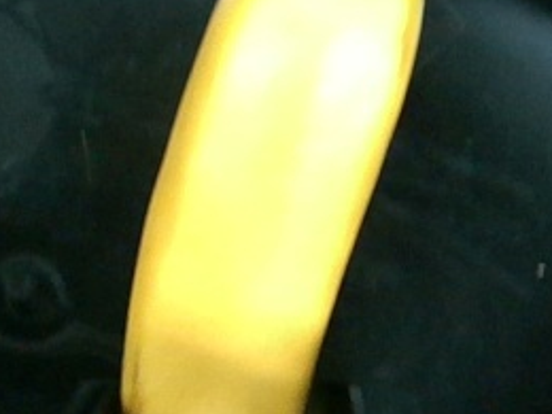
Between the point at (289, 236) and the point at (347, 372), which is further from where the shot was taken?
the point at (347, 372)
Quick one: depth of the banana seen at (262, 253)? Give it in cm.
12.5 cm
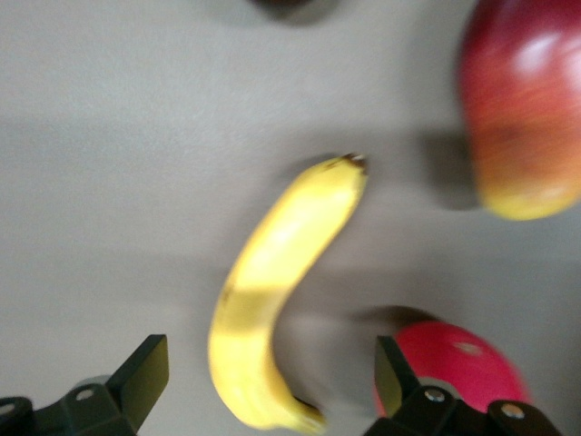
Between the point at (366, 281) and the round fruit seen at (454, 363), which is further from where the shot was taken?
the point at (366, 281)
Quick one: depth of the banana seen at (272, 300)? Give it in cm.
19.8 cm
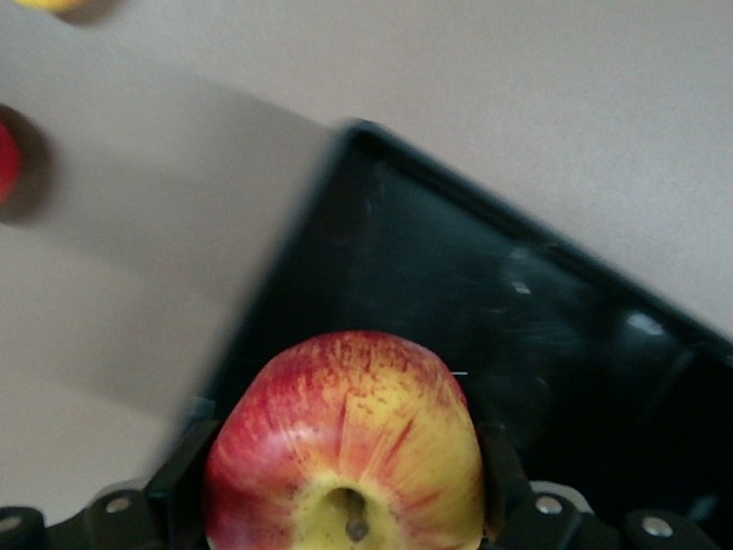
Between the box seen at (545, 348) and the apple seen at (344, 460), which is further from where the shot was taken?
the box
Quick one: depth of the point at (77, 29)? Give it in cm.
34.4 cm
